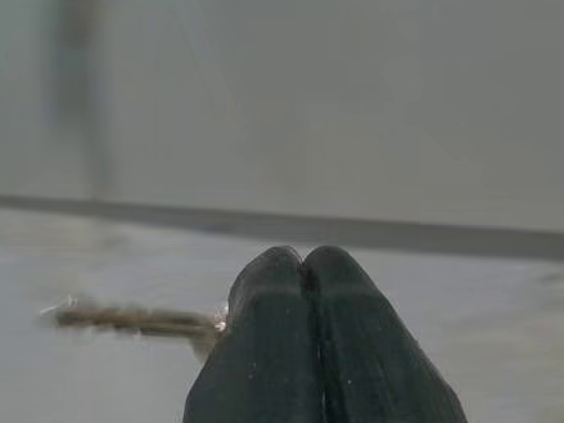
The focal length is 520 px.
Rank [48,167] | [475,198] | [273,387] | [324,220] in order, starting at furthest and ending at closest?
[48,167] → [324,220] → [475,198] → [273,387]

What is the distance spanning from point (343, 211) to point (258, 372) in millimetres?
127

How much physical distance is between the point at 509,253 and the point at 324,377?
0.124 metres

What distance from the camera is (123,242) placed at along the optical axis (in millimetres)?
230

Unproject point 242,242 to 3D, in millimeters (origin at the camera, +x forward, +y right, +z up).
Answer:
(206, -16, -12)

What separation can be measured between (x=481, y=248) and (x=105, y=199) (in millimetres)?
153

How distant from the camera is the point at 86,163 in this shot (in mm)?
222

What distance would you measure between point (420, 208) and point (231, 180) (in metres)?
0.070

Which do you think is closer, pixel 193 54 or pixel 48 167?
pixel 193 54

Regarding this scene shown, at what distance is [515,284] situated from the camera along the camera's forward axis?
171mm

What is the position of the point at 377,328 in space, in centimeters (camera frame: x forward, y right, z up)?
(6.8, 1.2, -1.5)

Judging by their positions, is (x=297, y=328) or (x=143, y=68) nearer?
(x=297, y=328)

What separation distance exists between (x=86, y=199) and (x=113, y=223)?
1.6 cm

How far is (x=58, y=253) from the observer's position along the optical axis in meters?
0.249

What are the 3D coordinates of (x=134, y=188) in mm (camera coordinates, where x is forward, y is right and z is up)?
(217, -62, 10)

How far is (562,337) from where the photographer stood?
0.171 meters

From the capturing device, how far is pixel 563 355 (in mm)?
173

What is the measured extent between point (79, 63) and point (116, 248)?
0.265ft

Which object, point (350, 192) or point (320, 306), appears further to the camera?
point (350, 192)

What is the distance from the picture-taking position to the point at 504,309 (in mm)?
175

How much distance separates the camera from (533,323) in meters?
0.173

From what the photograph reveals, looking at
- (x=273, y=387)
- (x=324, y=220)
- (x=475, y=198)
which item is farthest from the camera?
(x=324, y=220)

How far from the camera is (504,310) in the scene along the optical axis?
0.175 metres
